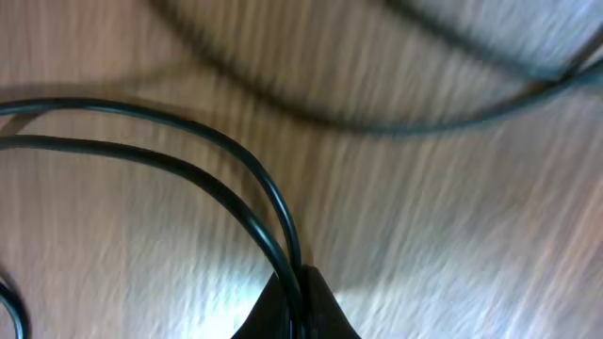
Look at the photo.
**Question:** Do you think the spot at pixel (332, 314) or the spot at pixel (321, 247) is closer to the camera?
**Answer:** The spot at pixel (332, 314)

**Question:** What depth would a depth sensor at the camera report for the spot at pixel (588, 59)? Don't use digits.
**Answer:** Eight centimetres

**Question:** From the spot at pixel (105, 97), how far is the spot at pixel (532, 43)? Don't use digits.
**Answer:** Twelve centimetres

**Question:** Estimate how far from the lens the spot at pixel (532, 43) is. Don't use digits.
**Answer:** Eight centimetres

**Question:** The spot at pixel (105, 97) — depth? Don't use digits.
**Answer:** Nine centimetres

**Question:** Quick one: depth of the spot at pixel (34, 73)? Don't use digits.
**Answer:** Nine centimetres

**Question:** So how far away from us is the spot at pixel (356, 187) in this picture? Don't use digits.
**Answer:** Nine centimetres

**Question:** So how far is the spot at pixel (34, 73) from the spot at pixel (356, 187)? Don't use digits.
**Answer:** Ten centimetres

